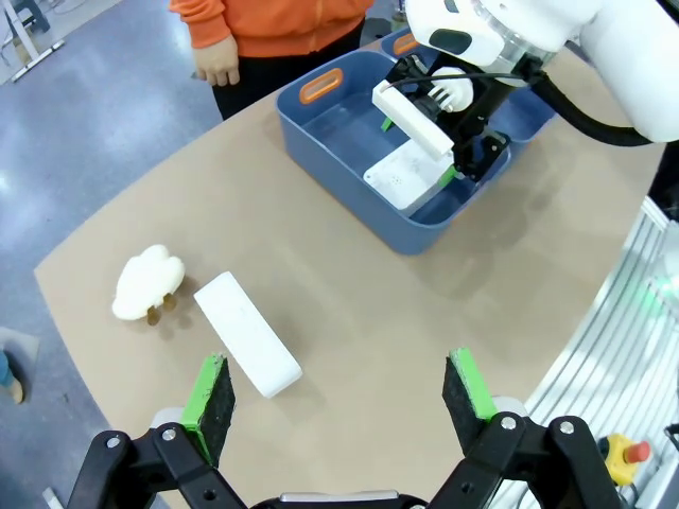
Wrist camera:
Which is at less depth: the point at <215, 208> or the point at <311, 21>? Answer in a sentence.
The closer one is the point at <215, 208>.
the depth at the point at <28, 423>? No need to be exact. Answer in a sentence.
The point at <28, 423> sits about 106 cm away.
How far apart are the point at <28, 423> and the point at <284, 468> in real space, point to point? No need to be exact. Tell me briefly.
About 141 cm.
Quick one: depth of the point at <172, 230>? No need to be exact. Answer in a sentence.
It's 49 cm away.
